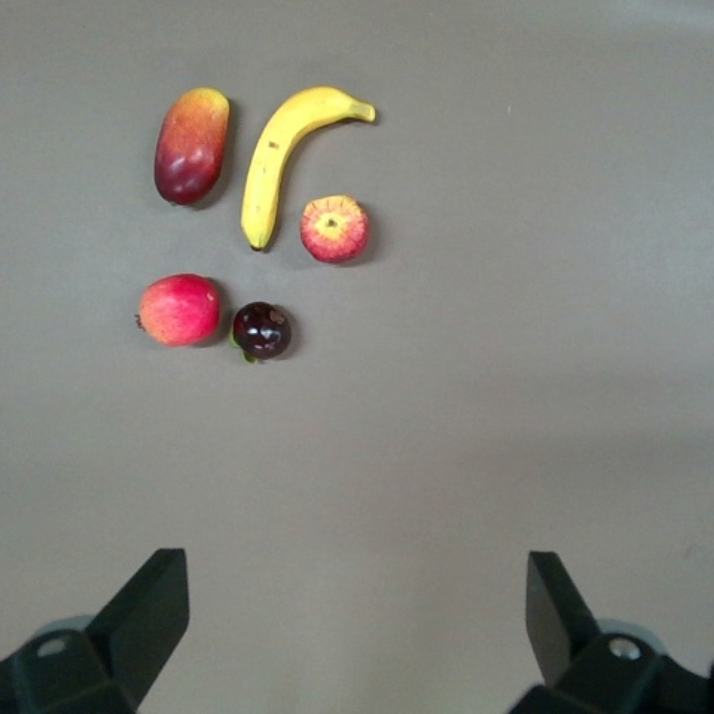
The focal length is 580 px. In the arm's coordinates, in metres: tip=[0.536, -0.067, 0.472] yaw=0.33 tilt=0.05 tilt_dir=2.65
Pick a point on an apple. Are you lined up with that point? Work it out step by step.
Apple: pixel (336, 229)
Spot straight below the gripper: (398, 395)
Gap right in the image: about -0.054 m
Gap up in the image: about 0.172 m
Image right, in the arm's axes = (cos(yaw), sin(yaw)) = (cos(0.33), sin(0.33)) = (0.946, 0.324)
Image up, in the arm's axes = (-sin(yaw), cos(yaw)) = (-0.324, 0.946)
Move = gap right * image right + gap up * image up = -0.054 * (0.946, 0.324) + 0.172 * (-0.324, 0.946) = (-0.107, 0.145) m
Target = tip + move = (0.536, -0.067) + (-0.107, 0.145) = (0.429, 0.078) m
Distance to move = sqrt((-0.107)^2 + 0.145^2) = 0.180 m
Lined up (within 0.02 m)? 0.180 >= 0.02, so no
